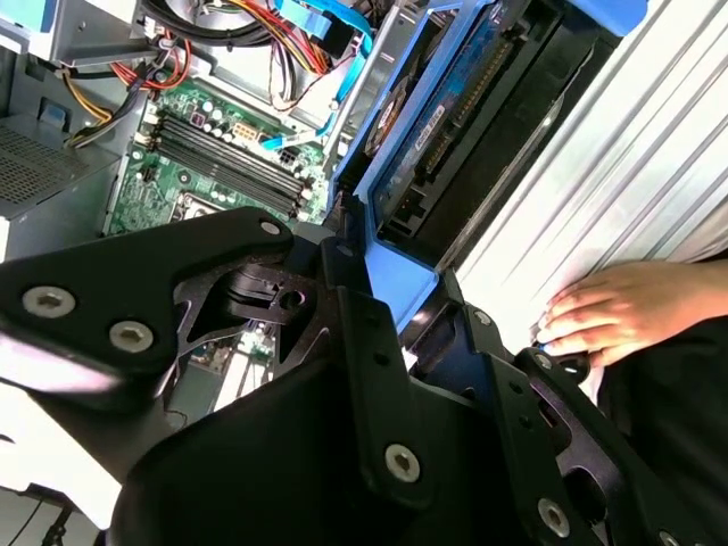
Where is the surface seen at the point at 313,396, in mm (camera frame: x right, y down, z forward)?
(-8, 22, 78)

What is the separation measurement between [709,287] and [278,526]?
0.52m

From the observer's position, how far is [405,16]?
0.23 m

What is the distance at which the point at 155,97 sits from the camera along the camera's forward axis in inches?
14.46

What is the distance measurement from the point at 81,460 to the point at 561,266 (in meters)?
0.48

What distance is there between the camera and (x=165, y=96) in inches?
14.71

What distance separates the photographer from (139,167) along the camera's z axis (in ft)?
1.32

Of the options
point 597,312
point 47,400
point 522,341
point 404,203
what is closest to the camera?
point 47,400

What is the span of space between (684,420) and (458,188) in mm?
751

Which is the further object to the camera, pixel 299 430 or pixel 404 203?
pixel 404 203

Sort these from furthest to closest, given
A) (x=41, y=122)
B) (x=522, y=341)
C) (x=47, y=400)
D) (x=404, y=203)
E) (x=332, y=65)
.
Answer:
(x=522, y=341), (x=41, y=122), (x=332, y=65), (x=404, y=203), (x=47, y=400)

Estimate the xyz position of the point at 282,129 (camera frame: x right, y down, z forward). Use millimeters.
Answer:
(-70, -124, 392)

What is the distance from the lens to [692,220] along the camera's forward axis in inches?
17.49

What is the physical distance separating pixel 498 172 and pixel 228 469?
10.4 cm

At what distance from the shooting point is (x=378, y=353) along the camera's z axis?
0.276 feet

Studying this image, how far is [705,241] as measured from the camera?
46.0 cm

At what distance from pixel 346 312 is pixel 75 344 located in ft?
0.15

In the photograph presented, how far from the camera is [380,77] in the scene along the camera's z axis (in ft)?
0.82

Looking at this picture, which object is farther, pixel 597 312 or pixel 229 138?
pixel 597 312

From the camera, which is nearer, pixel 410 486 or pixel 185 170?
pixel 410 486

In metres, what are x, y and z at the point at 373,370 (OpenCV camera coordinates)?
(0.002, 0.018, 0.079)

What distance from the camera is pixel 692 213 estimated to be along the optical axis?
1.444 feet

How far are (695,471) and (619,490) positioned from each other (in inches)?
30.46
